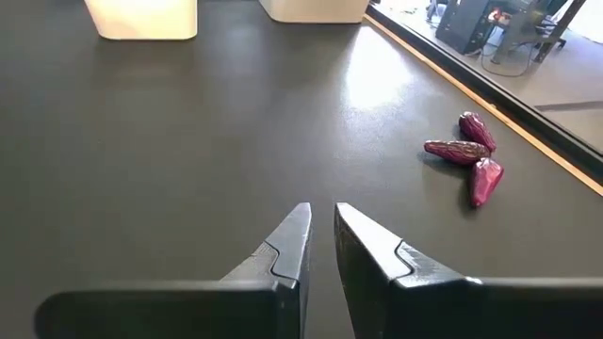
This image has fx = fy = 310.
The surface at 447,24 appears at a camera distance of 297.3 cm.
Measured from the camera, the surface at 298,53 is 43.6 cm away.
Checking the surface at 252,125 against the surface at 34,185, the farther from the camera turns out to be the surface at 252,125.
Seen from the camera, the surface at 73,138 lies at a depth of 25.7 cm.
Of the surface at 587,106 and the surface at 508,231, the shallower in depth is the surface at 508,231.
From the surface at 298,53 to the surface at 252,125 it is 18.8 cm.
